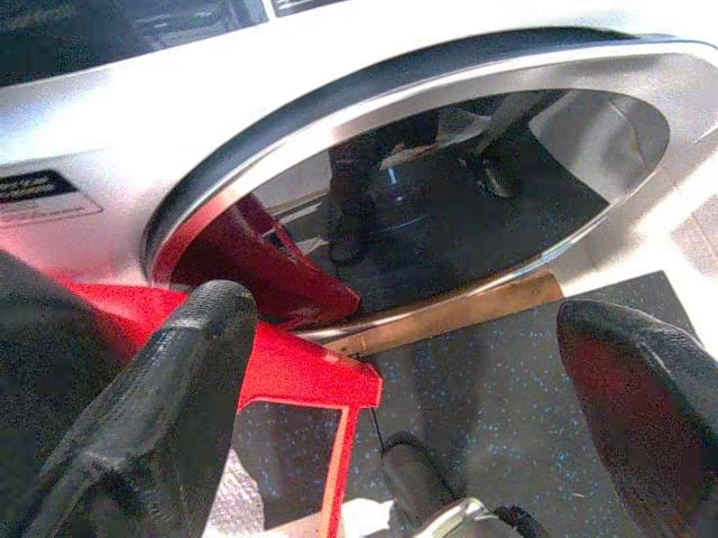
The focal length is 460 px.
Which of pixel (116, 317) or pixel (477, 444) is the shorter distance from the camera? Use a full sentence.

In this photo, of pixel (116, 317) and pixel (477, 444), the one closer to the camera is pixel (116, 317).

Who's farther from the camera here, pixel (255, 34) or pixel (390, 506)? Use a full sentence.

Ranking pixel (255, 34) and pixel (390, 506) by depth, the farther comes out as pixel (390, 506).

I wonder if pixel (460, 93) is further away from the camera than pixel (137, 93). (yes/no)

Yes.

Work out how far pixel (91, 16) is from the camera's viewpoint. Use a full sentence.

The picture puts pixel (91, 16) at a depth of 151 millimeters.

